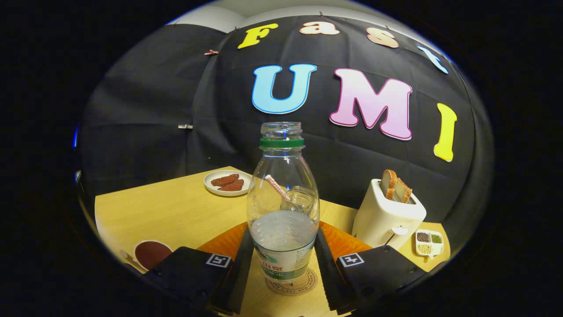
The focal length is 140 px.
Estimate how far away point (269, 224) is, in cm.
8.9
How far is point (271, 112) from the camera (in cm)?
63.2
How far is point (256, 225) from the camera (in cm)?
9.4
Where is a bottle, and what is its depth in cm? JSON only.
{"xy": [282, 203], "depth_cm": 8.8}
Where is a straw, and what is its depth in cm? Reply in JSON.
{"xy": [268, 178], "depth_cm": 8.9}
